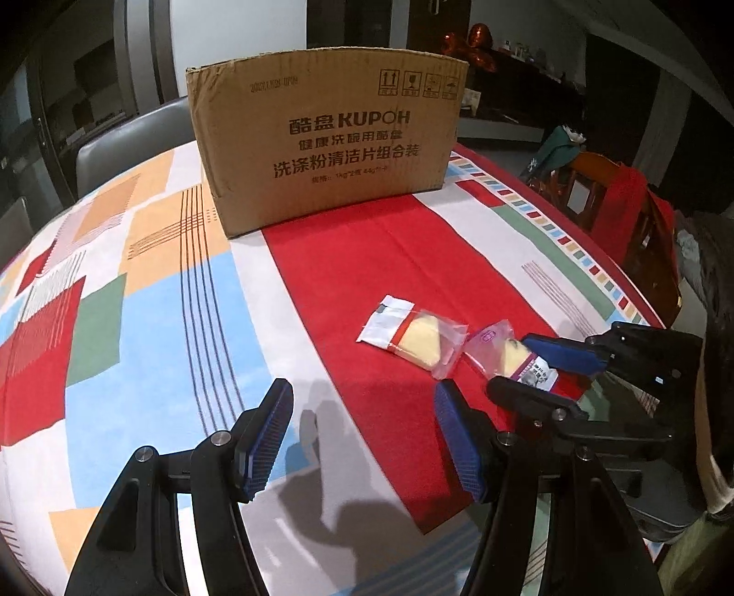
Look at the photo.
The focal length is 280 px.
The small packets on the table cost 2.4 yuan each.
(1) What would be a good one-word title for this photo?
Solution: Tabletop
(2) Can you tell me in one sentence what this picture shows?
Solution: Black gripper jaws reach over a table with a colorful patterned tablecloth, where two small clear-fronted packets lie in front of a brown cardboard box.
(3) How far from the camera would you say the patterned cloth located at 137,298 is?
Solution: 7.1 in
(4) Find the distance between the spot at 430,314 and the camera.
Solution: 6.9 in
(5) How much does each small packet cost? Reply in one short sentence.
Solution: Each small packet costs 2.4 yuan.
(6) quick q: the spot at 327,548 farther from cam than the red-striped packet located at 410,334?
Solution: no
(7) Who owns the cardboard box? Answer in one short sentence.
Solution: I can't tell who owns the box from the photo.
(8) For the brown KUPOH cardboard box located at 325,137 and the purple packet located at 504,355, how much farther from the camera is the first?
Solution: 1.3 in
